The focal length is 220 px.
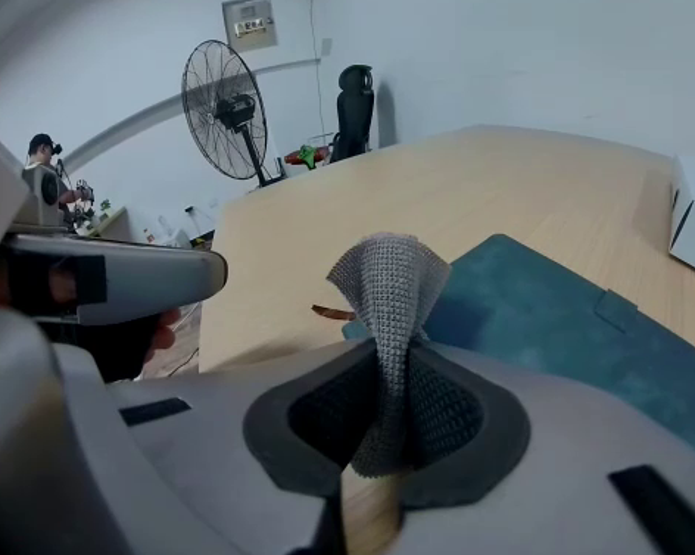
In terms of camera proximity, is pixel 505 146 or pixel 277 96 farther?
pixel 277 96

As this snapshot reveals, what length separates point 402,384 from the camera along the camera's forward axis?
0.096 m

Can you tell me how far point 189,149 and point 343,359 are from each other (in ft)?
8.673

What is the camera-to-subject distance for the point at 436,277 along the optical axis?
0.359 feet

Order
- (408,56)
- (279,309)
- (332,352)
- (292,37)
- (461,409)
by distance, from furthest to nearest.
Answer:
(292,37)
(408,56)
(279,309)
(332,352)
(461,409)

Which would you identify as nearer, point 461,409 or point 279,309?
point 461,409

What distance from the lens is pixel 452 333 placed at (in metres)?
0.116

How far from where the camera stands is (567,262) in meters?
0.131

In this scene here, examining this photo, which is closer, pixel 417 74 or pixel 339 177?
pixel 339 177

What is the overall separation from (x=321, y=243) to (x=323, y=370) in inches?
7.64

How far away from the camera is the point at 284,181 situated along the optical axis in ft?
1.774

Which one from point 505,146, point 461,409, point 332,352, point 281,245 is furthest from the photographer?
point 505,146

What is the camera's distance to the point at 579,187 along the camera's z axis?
0.193m

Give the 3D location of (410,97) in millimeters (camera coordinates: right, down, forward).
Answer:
(339, -1061, 1018)

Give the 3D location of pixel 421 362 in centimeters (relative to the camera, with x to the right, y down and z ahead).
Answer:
(2.8, 3.4, 8.3)

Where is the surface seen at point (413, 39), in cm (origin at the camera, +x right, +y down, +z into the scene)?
(29.5, -126.3, 73.8)

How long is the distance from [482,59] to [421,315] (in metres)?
1.099

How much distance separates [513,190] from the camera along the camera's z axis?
0.236 m

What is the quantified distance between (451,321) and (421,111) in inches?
53.27

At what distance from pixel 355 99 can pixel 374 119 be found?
1.411 feet

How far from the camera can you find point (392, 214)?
0.269 meters

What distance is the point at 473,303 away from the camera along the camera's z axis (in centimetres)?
12.2

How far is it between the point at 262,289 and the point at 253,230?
162 millimetres
